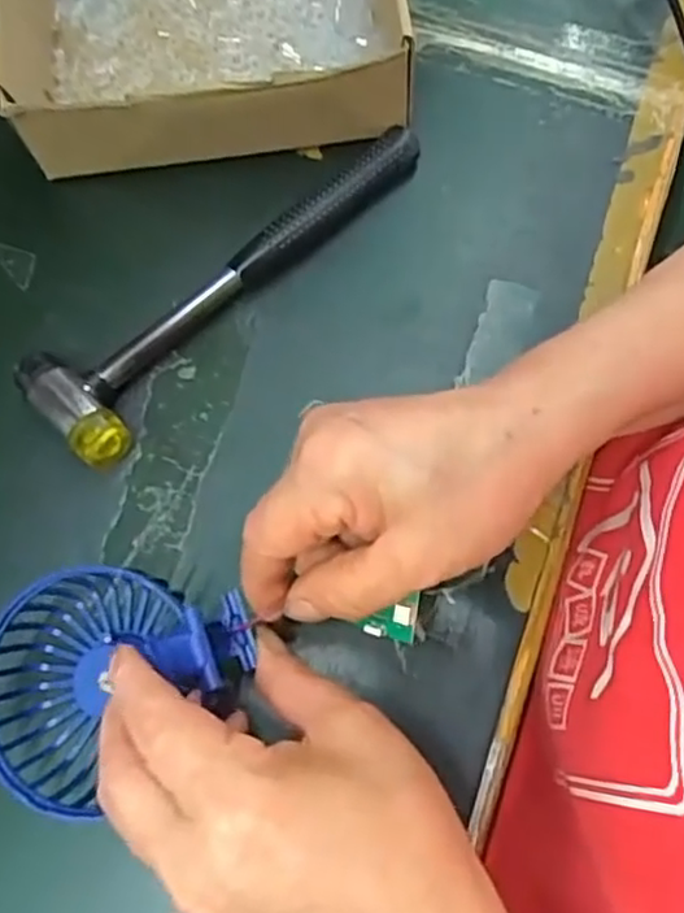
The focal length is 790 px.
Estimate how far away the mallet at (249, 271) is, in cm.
40.0
